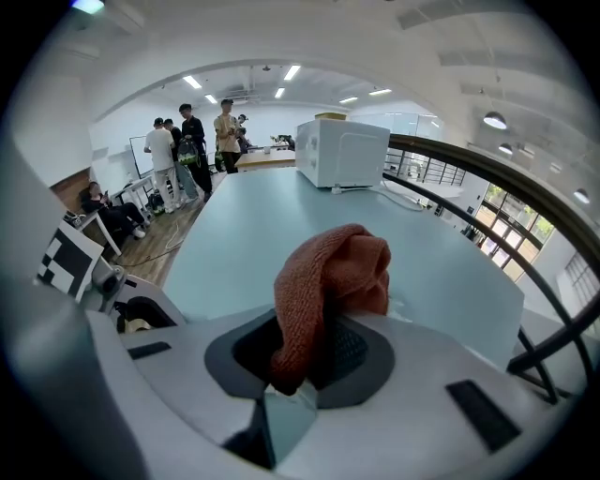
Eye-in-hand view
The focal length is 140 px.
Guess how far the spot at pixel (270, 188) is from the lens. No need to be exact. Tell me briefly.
Approximately 22 inches.
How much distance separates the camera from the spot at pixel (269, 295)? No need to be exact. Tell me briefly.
Looks like 8 inches.
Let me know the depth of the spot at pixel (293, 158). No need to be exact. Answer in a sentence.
I'd say 51 inches.
